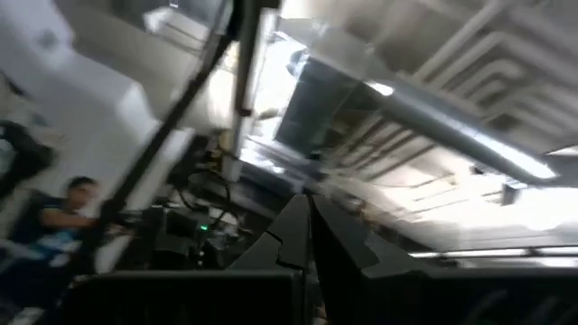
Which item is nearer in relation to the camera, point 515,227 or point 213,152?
point 515,227

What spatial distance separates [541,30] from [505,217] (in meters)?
2.078

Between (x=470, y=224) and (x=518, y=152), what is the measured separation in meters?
1.751

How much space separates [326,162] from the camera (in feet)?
11.661

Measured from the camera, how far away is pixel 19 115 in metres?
3.044

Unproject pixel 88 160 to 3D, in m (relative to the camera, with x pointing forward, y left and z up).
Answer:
(3.156, 2.141, 0.021)

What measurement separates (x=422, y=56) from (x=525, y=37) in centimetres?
53.7

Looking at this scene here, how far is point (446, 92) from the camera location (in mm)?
2106

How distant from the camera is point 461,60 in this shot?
1.857m

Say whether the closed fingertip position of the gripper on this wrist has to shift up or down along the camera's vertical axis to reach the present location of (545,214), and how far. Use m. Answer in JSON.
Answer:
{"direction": "down", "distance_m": 0.386}

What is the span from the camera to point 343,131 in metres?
2.944

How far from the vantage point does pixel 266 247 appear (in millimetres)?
67

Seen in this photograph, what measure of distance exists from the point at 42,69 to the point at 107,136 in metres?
0.962

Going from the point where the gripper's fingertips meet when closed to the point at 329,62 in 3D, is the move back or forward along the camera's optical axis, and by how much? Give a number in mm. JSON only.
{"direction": "forward", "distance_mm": 1831}

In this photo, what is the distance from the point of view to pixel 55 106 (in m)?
3.162

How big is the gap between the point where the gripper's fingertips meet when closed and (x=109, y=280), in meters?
0.082

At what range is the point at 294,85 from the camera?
2.273m

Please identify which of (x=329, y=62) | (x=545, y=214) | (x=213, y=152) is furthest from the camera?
(x=213, y=152)

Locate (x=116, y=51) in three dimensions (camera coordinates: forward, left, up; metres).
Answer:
(3.259, 1.900, 1.239)

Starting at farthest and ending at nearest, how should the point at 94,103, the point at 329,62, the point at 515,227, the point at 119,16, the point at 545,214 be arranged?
the point at 94,103 → the point at 515,227 → the point at 119,16 → the point at 545,214 → the point at 329,62

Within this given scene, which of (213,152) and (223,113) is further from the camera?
(213,152)

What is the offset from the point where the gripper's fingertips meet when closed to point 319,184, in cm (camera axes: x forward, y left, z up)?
(403.1, -43.5, -29.5)

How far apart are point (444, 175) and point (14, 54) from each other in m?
4.394

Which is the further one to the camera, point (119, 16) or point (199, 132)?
point (199, 132)

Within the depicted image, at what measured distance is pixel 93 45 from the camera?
333.7cm

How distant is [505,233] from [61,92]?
5.100 meters

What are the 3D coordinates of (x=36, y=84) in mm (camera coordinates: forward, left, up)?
(3144, 2702, 838)
